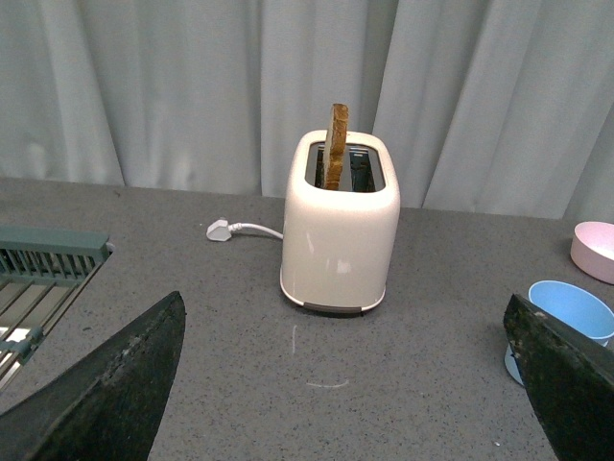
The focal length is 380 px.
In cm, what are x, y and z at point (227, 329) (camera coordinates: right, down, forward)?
(-9.4, 11.2, 45.8)

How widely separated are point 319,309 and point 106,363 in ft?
1.349

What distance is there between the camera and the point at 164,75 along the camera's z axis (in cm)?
62.1

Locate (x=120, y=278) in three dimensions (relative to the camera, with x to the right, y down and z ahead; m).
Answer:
(-0.258, 0.058, 0.528)

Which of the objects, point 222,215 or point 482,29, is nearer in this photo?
point 482,29

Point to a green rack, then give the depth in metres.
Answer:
(43, 270), 0.606 metres

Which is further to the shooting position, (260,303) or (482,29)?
(482,29)

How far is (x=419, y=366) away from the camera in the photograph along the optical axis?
431 millimetres

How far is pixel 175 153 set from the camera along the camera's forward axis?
69.9 cm

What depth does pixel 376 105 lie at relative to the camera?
628mm

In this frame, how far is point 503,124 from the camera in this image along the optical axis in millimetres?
624

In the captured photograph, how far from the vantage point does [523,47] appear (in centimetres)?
55.6

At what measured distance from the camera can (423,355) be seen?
0.442m

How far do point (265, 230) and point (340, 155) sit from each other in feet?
0.820

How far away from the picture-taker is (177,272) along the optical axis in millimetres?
542

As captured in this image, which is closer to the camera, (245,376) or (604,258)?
(245,376)

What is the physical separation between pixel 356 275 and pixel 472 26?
0.416 metres

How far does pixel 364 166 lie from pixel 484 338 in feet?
0.867
